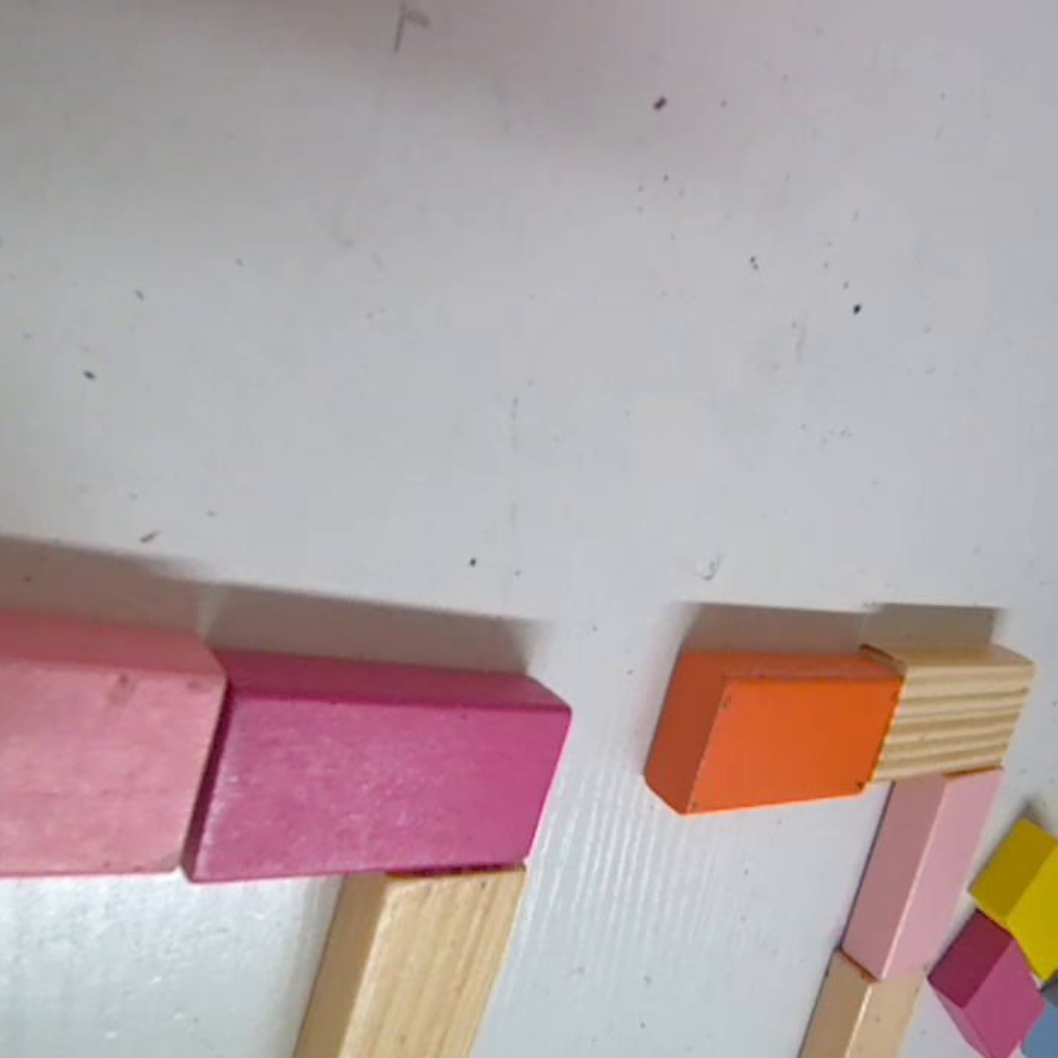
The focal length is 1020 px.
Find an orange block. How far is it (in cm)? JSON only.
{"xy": [774, 728], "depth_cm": 21.2}
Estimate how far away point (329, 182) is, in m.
0.134
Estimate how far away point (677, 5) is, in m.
0.156
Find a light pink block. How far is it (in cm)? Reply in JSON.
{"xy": [936, 816], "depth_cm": 26.9}
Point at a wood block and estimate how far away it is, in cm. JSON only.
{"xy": [380, 766], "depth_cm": 15.4}
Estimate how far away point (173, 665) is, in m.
0.131
